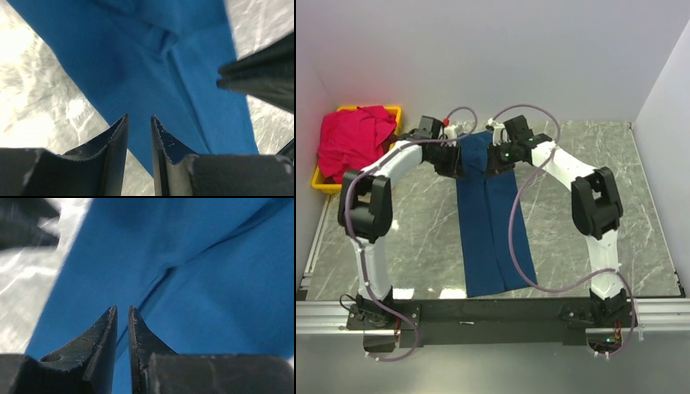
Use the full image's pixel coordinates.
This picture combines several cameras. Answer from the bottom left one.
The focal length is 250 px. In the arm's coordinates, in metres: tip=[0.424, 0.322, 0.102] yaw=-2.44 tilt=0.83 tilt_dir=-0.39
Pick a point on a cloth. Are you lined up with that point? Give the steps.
Cloth: at (220, 258)
Going straight down, the gripper lands at: (165, 292)
Offset right in the image ≈ 0.044 m
Offset up in the image ≈ 0.029 m
Image right, in the arm's axes = (cos(yaw), sin(yaw)) = (cos(-2.44), sin(-2.44)) = (-0.764, -0.645)
Image up, in the arm's axes = (-sin(yaw), cos(yaw)) = (0.645, -0.764)
Move = offset right · image right + offset up · image up = 0.044 · (-0.764, -0.645) + 0.029 · (0.645, -0.764) = (-0.015, -0.051) m
New position = tip + move = (0.424, 0.322) + (-0.015, -0.051) = (0.409, 0.271) m
Length of the move = √((-0.015)² + (-0.051)²) = 0.053 m
Lined up (within 0.02 m)? 0.053 ≥ 0.02, so no
